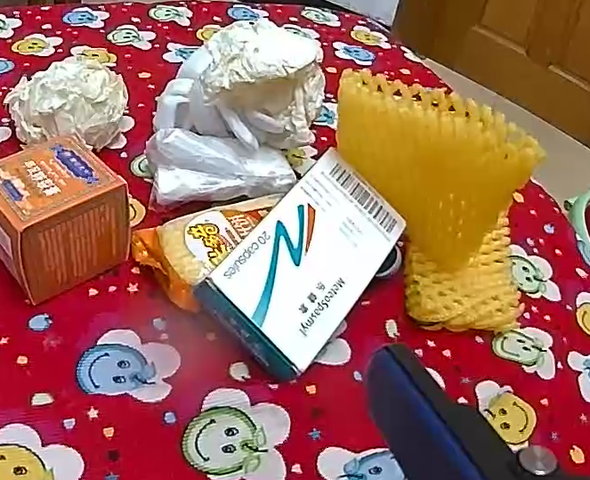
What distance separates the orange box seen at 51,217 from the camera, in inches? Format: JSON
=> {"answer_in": 7.1}
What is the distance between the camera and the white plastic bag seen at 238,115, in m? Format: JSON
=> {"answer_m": 0.257}
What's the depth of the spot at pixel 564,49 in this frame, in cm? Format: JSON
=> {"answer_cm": 163.6}
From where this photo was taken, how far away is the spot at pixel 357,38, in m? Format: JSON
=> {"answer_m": 0.471}
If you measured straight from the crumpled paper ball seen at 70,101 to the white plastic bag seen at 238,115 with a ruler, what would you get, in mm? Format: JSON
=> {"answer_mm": 82}
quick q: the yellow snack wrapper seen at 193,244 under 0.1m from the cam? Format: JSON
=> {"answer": false}
